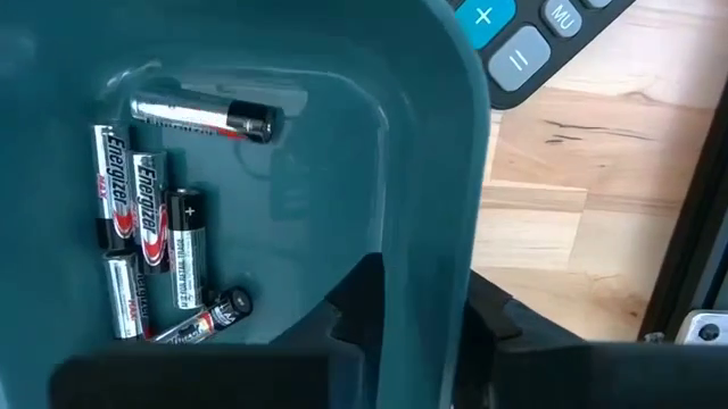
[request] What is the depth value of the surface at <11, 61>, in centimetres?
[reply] ~11.2 cm
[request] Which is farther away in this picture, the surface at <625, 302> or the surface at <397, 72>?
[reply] The surface at <625, 302>
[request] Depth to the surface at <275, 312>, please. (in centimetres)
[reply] ~16.3 cm
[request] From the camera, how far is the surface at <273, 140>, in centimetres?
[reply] ~14.4 cm
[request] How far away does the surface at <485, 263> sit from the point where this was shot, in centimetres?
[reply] ~18.2 cm
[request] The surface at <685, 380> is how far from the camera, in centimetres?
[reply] ~3.5 cm
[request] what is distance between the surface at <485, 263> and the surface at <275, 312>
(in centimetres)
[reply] ~10.2 cm
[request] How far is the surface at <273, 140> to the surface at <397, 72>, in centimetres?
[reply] ~5.5 cm
